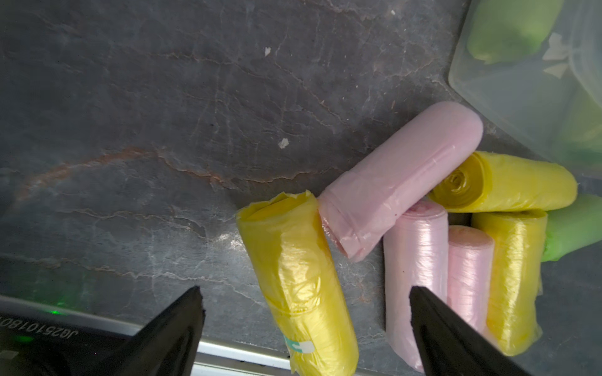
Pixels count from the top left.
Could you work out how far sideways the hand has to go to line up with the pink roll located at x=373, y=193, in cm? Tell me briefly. I'd say 4.4 cm right.
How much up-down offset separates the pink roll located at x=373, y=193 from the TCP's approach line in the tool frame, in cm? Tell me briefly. 2.1 cm up relative to the gripper axis.
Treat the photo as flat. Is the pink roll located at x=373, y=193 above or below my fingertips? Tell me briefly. The pink roll located at x=373, y=193 appears above the fingertips in the photo.
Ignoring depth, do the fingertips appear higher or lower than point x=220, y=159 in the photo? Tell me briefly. The fingertips are lower in the photo.
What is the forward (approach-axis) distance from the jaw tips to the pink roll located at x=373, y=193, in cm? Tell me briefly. 5.5 cm.
